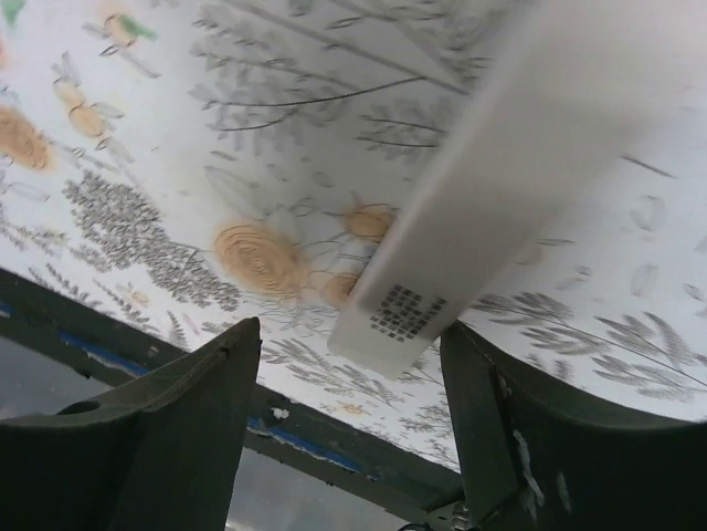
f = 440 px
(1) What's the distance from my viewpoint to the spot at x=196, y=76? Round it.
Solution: Seen from the camera, the spot at x=196, y=76 lies at a depth of 12 centimetres.
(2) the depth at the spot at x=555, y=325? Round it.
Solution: The spot at x=555, y=325 lies at roughly 15 centimetres from the camera.
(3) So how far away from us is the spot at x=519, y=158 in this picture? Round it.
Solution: The scene depth at the spot at x=519, y=158 is 10 centimetres.
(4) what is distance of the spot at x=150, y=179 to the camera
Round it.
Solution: From the lens, the spot at x=150, y=179 is about 16 centimetres away.
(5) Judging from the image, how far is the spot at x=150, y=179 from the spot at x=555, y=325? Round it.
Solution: The straight-line distance between the spot at x=150, y=179 and the spot at x=555, y=325 is 15 centimetres.
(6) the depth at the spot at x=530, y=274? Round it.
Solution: In camera coordinates, the spot at x=530, y=274 has a depth of 14 centimetres.
